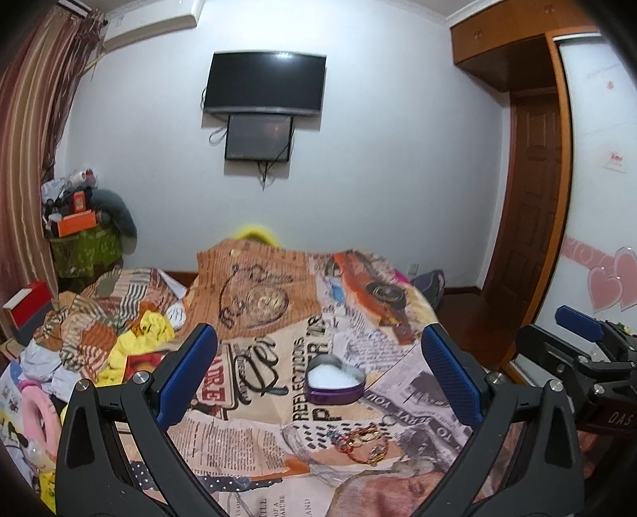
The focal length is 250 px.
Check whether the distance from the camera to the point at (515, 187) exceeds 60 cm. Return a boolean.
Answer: True
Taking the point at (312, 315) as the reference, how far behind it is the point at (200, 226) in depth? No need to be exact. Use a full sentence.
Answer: Relative to the camera, the point at (200, 226) is deeper than the point at (312, 315) by 84 cm.
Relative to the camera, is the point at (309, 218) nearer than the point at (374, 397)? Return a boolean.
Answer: False
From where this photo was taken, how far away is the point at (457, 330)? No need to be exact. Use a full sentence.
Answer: Judging by eye, the point at (457, 330) is 155 cm from the camera.
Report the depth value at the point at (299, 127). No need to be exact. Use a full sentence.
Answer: Looking through the camera, the point at (299, 127) is about 137 cm away.
